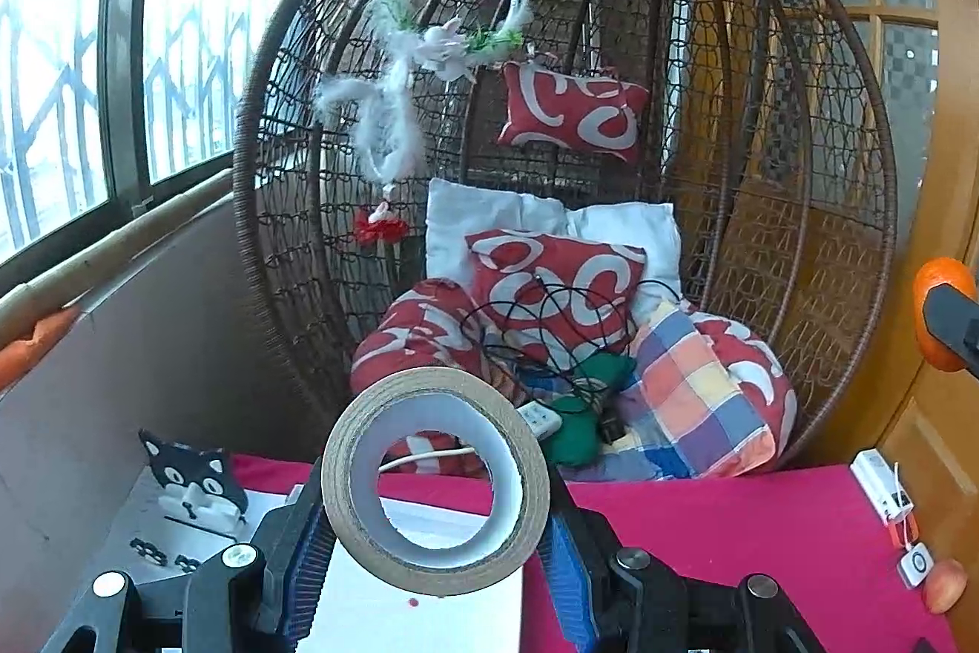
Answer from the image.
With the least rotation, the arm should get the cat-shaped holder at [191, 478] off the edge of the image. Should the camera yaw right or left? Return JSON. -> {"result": "right"}
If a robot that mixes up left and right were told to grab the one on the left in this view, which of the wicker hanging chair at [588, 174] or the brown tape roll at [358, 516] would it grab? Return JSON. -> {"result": "the wicker hanging chair"}
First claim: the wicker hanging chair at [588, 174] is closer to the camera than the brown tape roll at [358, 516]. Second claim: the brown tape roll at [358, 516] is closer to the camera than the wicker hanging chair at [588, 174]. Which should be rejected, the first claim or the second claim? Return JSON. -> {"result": "the first claim"}
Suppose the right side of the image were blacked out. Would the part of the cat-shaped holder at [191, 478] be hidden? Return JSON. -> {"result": "no"}
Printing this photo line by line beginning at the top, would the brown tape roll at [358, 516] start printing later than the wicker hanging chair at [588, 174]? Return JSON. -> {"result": "yes"}
